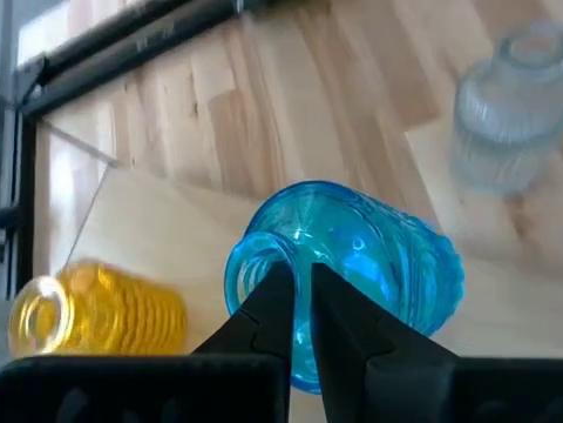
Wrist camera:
> how far past the surface at (470, 111) is the surface at (62, 87), depth-wise
A) 25 centimeters
B) 41 centimeters
A
> I'm trying to figure out if the surface at (99, 255) or the surface at (355, 323) is closer to the camera. Which?
A) the surface at (99, 255)
B) the surface at (355, 323)
B
> Determine whether the surface at (233, 179) is located at a distance greater than 20 centimeters from the camera.
A) Yes
B) No
A
> Tell me the distance from the camera to the surface at (548, 230).
A) 105 centimeters
B) 26 centimeters
C) 52 centimeters
B
> Tell me the distance from the viewpoint to the surface at (536, 223).
A) 46 centimeters
B) 8 centimeters
C) 15 centimeters
D) 26 centimeters
D
> I'd like to know the distance between the surface at (548, 230) and the surface at (99, 255).
A) 34 centimeters
B) 57 centimeters
A
